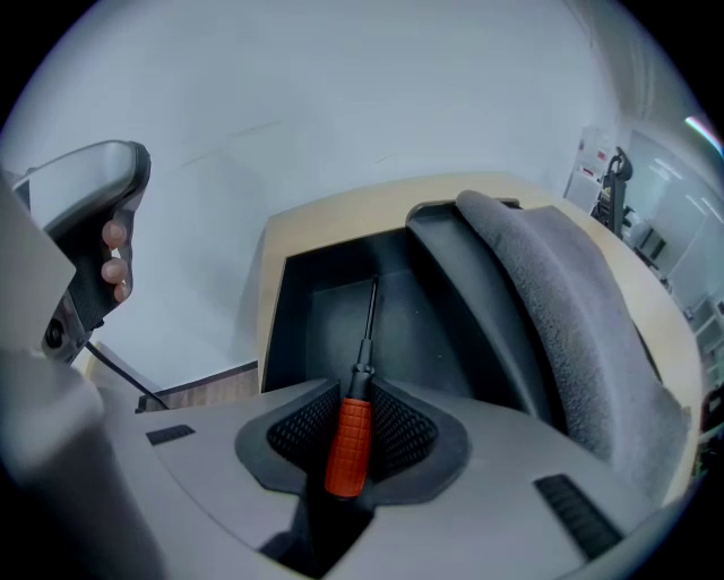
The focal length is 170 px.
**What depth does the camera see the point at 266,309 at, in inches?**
7.6 inches

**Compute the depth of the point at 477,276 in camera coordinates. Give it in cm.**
10.3 centimetres

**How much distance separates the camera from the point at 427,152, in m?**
0.432 metres

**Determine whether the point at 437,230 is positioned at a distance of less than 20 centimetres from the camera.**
Yes

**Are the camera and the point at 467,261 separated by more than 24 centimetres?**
No

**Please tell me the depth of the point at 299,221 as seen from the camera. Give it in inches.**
13.2 inches

